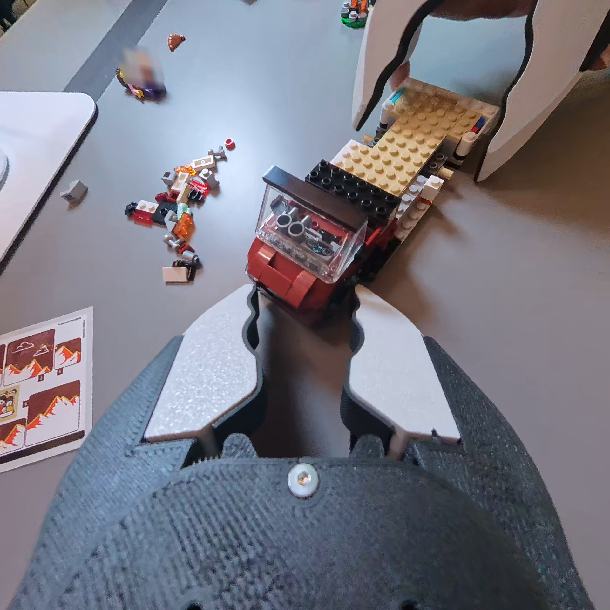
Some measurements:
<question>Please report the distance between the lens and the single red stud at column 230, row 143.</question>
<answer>0.198 metres</answer>
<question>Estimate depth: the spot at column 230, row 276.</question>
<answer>0.165 metres</answer>
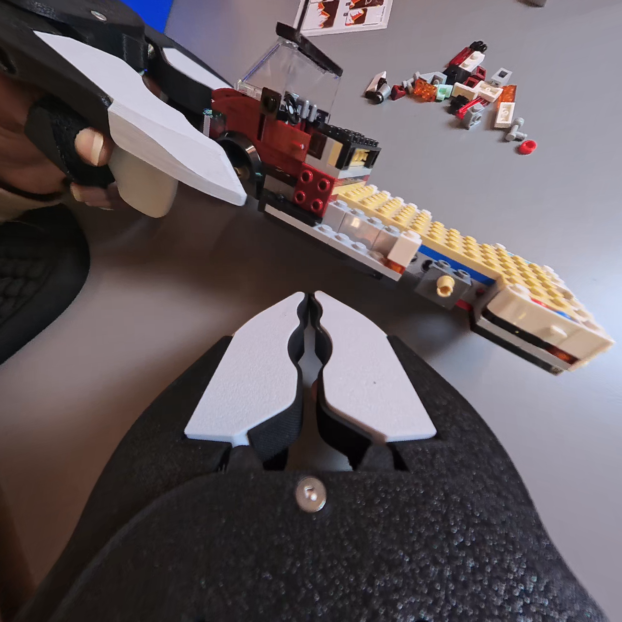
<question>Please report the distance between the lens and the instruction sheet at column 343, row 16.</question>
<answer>0.223 metres</answer>
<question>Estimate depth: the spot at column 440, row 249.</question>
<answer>0.105 metres</answer>
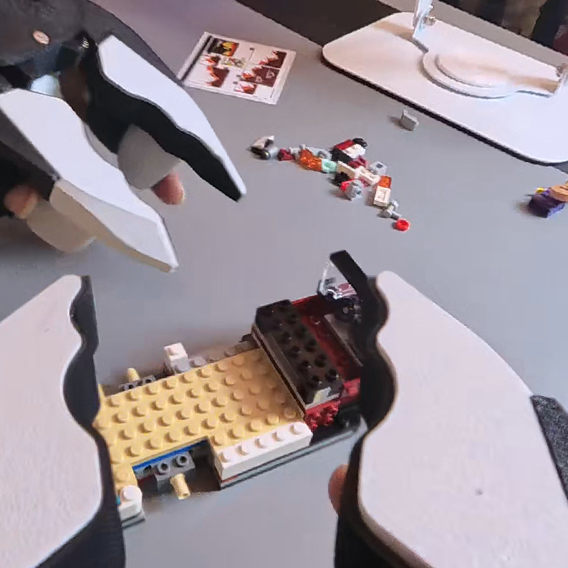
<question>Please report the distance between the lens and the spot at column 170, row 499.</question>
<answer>0.225 metres</answer>
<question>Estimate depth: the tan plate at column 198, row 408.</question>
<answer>0.235 metres</answer>
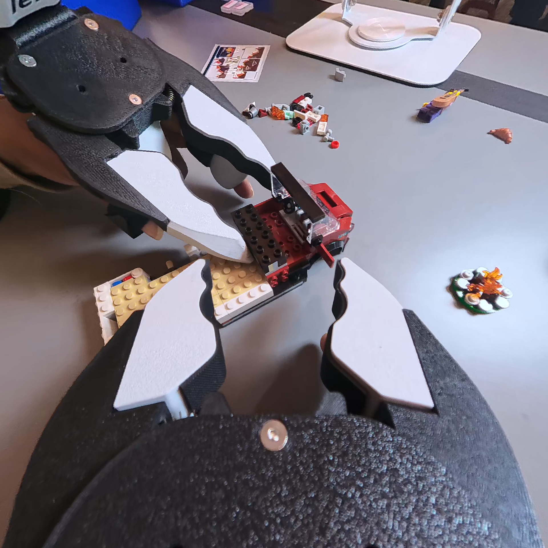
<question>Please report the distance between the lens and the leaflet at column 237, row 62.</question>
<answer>0.320 metres</answer>
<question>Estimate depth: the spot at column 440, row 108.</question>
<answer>0.236 metres</answer>
